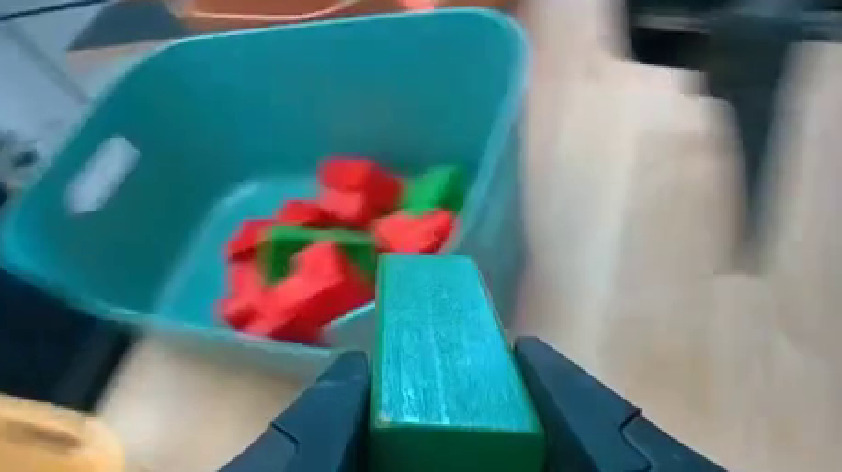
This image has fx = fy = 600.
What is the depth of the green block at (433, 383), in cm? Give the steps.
Physical size ≈ 2.3 cm
Edge pixels: (373, 381), (525, 387)
Apparent size = √((525 - 373)² + (387 - 381)²) = 152 px
Depth = focal length × physical size / apparent size = 600 × 2.3 / 152 = 9.1 cm
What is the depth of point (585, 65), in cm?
42.3
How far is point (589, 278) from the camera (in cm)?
32.2
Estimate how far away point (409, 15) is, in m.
0.32
